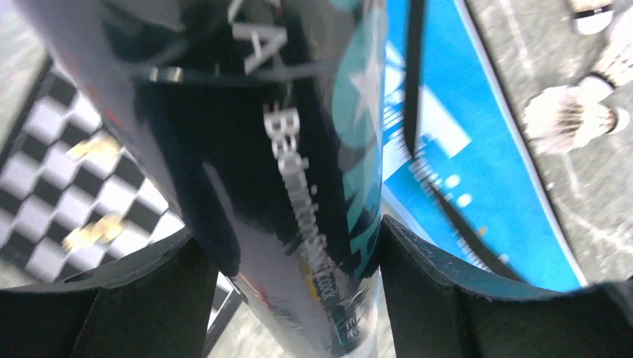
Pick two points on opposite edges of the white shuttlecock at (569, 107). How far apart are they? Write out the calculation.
True size: about 6.6 cm
Edges: (561, 87), (585, 144)
Size in the image = sqrt((585 - 561)^2 + (144 - 87)^2) = 62 px
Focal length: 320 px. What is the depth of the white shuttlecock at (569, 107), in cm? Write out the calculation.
Depth = focal length * true size / size in the image = 320 * 6.6 / 62 = 34.1 cm
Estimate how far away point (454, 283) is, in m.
0.073
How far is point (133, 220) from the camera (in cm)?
35.2
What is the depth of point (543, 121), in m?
0.335
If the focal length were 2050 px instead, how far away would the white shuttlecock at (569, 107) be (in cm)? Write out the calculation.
Depth = focal length * true size / size in the image = 2050 * 6.6 / 62 = 218.2 cm
